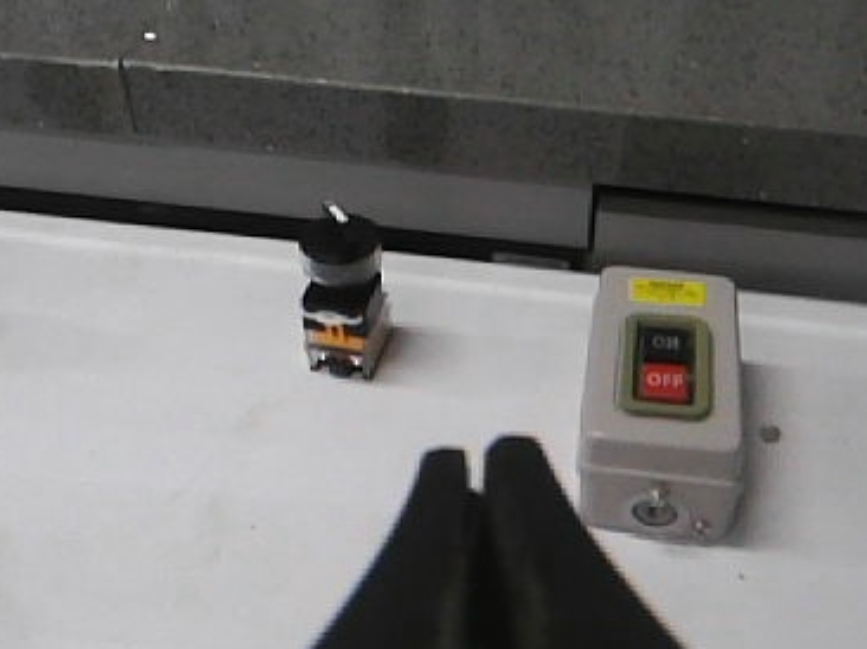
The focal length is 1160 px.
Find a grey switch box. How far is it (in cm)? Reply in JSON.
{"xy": [659, 420], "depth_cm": 41.7}
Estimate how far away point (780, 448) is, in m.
0.472
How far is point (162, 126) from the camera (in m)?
0.554
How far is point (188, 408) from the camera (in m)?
0.491
